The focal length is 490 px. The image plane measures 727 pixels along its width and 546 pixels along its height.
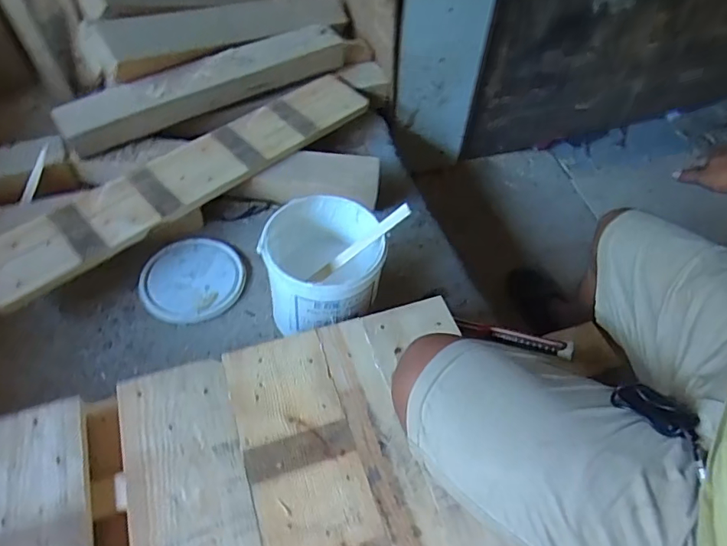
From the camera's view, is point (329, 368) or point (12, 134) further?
point (12, 134)

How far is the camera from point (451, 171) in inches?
63.10

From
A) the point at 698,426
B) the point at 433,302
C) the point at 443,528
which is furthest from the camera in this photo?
the point at 433,302

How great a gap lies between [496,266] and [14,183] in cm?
109.7

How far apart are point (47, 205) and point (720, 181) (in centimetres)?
108.4

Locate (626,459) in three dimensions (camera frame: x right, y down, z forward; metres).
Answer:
(0.230, 0.163, 0.428)

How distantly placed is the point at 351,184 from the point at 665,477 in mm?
768

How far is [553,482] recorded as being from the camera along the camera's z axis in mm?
421

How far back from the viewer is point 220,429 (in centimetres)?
60.9

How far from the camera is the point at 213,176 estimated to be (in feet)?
3.164

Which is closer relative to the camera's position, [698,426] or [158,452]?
[698,426]

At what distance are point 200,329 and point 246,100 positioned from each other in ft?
1.756

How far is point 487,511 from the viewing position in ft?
1.514

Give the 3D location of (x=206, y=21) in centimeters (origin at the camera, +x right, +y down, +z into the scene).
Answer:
(-37.1, -59.3, 118.3)

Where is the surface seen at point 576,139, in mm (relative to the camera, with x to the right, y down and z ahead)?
(730, -456, 1703)

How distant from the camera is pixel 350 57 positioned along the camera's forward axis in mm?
1233

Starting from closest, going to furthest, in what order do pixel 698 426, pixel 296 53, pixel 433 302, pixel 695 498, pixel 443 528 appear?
pixel 695 498
pixel 698 426
pixel 443 528
pixel 433 302
pixel 296 53

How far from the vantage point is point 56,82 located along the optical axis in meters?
1.209

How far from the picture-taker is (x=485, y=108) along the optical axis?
1.474 meters

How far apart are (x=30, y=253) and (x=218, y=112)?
0.475 m

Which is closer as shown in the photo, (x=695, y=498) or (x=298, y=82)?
(x=695, y=498)

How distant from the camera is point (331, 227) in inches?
33.19

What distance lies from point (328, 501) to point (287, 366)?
0.603 feet
